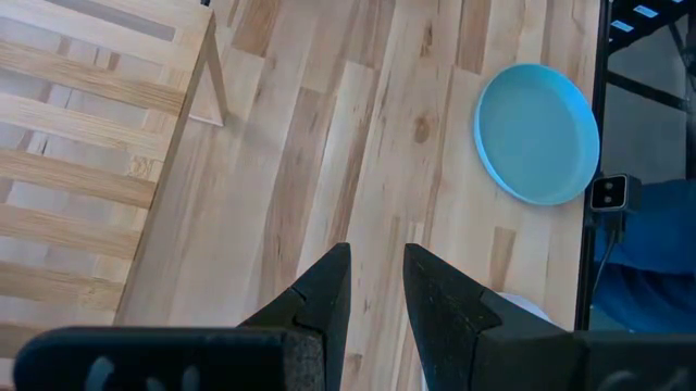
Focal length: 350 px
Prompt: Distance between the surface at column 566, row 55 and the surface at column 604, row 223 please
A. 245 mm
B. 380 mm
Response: A.

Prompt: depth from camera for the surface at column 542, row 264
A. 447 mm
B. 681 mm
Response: A.

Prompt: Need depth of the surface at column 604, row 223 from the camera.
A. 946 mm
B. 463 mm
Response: B.

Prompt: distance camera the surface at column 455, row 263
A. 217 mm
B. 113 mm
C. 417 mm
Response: C.

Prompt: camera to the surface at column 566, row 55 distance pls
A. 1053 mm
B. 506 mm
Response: B.

